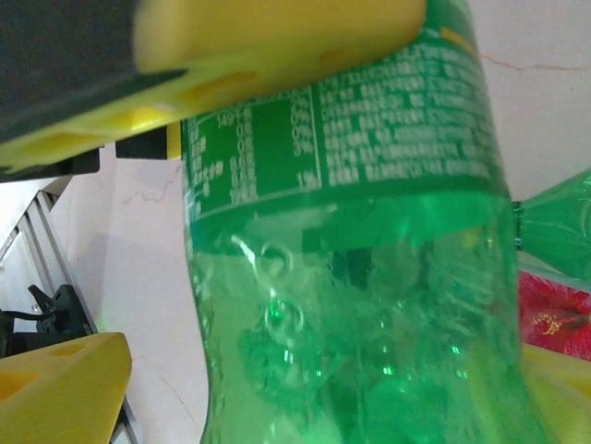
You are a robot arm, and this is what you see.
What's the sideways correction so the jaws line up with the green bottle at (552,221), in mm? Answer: 117 mm to the right, approximately.
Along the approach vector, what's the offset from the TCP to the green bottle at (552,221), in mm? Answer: I'd say 80 mm.
